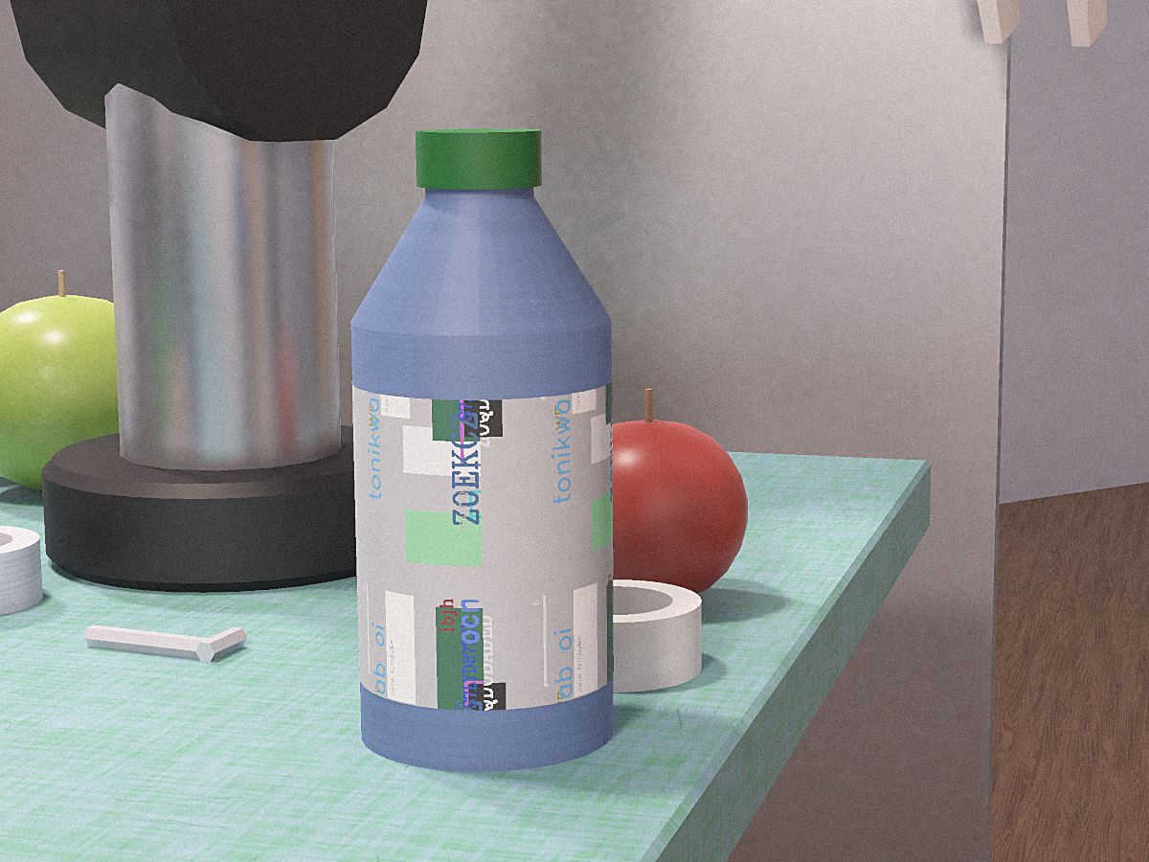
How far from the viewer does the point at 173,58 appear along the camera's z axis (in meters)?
0.65

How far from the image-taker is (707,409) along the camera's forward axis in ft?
3.66

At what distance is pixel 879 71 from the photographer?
1.06 m

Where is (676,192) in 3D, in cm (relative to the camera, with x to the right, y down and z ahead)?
(5.2, -12.3, 110.2)

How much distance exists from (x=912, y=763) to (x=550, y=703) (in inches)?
25.49

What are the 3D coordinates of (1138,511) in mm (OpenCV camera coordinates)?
(1137, 163, 4322)

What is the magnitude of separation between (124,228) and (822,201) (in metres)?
0.48

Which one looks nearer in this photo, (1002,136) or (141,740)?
(141,740)

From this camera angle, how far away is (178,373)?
69.0 centimetres

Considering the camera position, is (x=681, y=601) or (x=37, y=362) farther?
(x=37, y=362)

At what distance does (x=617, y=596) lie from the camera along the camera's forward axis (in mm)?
603

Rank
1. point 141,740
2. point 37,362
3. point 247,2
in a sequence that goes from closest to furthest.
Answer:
1. point 141,740
2. point 247,2
3. point 37,362

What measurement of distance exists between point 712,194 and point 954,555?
22.1cm

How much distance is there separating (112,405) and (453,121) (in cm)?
37.3

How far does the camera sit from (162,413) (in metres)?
0.69

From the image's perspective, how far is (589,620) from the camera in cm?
51.1

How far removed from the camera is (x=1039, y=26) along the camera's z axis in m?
4.29

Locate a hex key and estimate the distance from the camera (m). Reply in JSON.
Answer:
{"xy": [167, 642], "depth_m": 0.604}
